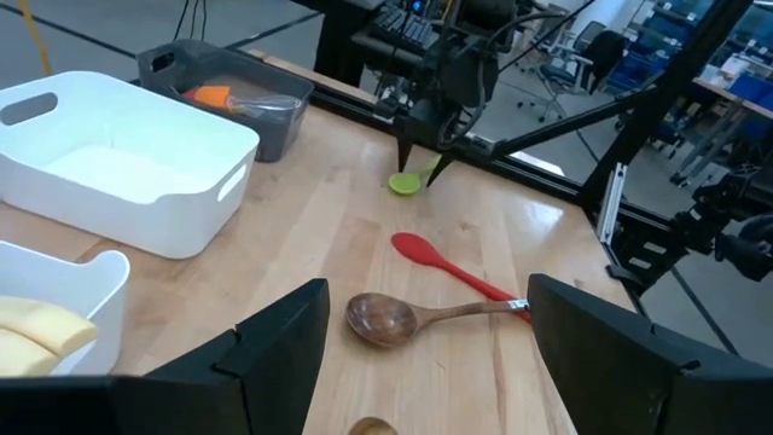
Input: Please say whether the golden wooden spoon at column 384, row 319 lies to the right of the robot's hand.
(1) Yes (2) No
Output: 2
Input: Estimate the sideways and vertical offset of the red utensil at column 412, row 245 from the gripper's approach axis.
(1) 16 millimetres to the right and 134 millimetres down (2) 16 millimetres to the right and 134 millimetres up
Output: 1
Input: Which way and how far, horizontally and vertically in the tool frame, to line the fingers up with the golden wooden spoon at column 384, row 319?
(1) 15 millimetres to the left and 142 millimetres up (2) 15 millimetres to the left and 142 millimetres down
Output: 2
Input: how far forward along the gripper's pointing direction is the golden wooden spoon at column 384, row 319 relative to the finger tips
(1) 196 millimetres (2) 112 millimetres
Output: 1
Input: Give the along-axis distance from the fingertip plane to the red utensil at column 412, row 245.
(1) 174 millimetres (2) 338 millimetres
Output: 2
